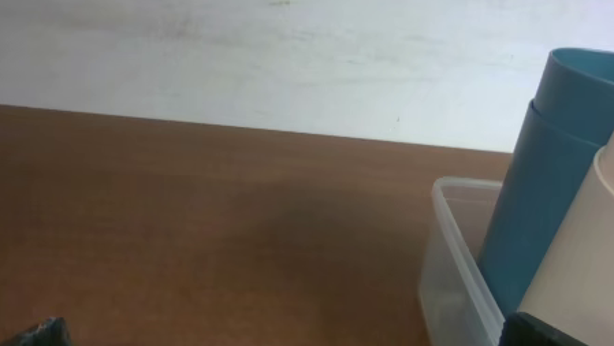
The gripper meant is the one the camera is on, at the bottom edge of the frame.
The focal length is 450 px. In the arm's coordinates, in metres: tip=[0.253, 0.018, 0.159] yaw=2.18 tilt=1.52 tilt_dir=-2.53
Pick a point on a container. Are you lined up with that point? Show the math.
Container: pixel (461, 311)
Where the gripper would land if lowered vertically: below the image
Offset right in the image ≈ 0.112 m
Offset up in the image ≈ 0.128 m
Image right, in the arm's axes = (cos(yaw), sin(yaw)) = (cos(2.18), sin(2.18)) = (-0.572, 0.820)
Image up, in the arm's axes = (-sin(yaw), cos(yaw)) = (-0.820, -0.572)
Move = offset right × image right + offset up × image up = 0.112 × (-0.572, 0.820) + 0.128 × (-0.820, -0.572) = (-0.169, 0.019) m
Goal = tip + move = (0.253, 0.018) + (-0.169, 0.019) = (0.084, 0.037) m
Distance to move = √((-0.169)² + 0.019²) = 0.170 m
Lined up (within 0.02 m)? 0.170 ≥ 0.02, so no
